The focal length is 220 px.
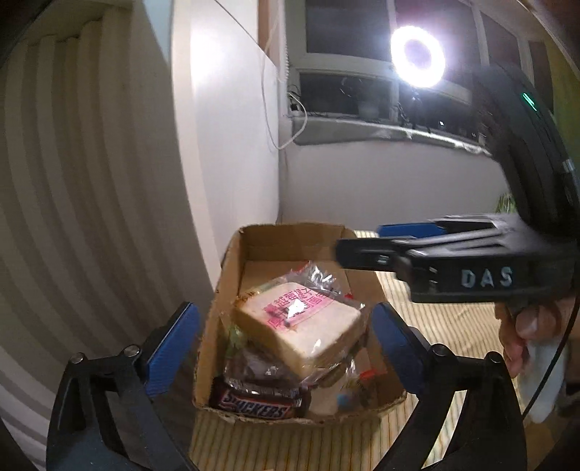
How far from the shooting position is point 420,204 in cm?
78.8

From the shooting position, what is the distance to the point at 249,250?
13.19 inches

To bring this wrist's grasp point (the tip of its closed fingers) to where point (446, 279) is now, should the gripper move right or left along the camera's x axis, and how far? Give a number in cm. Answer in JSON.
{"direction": "right", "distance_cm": 5.8}

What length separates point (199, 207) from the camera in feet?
0.561

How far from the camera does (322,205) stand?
0.839 meters

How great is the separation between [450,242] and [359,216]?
2.643 ft

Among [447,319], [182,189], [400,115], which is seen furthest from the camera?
[400,115]

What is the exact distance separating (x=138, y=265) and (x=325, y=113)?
1.453 metres

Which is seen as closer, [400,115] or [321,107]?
[400,115]

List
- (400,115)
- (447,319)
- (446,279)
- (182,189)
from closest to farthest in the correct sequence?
(446,279) < (182,189) < (447,319) < (400,115)

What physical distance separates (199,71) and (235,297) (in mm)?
256

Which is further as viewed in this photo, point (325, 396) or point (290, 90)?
point (290, 90)

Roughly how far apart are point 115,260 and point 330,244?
289 mm

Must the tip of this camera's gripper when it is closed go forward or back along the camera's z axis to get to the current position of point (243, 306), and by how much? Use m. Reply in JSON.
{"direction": "forward", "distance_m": 0.073}

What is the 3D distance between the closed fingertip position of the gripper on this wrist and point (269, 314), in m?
0.071

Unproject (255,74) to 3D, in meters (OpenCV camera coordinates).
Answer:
(-0.060, -0.329, 0.351)

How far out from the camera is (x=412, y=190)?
2.494ft

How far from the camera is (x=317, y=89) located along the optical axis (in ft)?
3.983

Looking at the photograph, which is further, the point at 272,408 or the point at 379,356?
the point at 379,356

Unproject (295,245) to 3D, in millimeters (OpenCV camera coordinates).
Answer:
(15, 7, 333)

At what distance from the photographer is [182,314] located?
3.63 inches

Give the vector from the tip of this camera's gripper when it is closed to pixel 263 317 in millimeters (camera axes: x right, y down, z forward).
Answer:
(-19, 33, 59)

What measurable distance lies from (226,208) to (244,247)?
72mm

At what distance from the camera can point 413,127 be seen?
0.732 m

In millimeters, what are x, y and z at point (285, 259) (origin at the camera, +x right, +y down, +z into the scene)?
(0, 29, 340)

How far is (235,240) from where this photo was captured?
296mm
